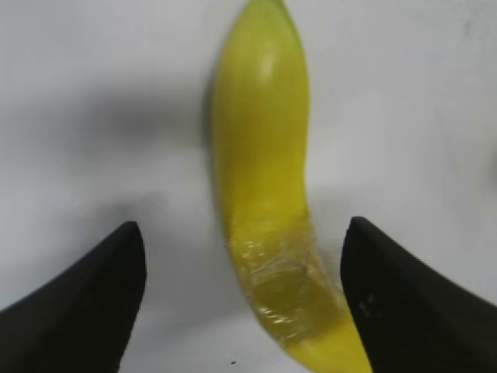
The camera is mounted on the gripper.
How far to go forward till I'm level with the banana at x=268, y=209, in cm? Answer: 1.7
